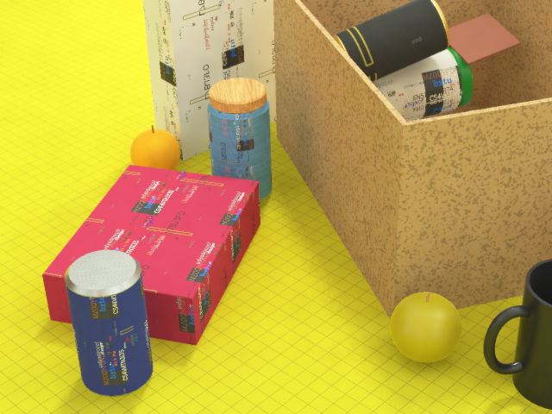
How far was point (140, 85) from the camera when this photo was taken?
143.8 cm

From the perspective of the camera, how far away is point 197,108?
1232 mm

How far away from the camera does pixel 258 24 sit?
4.073ft

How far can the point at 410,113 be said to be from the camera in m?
1.180

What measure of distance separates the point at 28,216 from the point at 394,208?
0.464m

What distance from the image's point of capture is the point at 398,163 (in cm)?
88.4

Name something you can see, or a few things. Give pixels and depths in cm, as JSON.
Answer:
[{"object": "box", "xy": [168, 242], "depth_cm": 99.9}]

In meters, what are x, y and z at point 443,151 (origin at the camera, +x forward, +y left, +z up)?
(0.883, -0.150, 0.050)

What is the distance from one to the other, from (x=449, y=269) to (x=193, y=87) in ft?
1.390

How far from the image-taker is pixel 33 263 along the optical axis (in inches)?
42.30

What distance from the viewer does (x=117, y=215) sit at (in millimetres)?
1044

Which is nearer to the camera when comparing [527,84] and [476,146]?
[476,146]

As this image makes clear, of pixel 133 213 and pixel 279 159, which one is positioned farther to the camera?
pixel 279 159

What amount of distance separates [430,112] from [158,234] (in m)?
0.383

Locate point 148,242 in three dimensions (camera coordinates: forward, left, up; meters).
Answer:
(1.000, 0.128, -0.036)

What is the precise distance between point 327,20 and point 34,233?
17.24 inches

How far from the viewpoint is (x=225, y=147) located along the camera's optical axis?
3.665 ft

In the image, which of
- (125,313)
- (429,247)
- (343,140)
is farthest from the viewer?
(343,140)
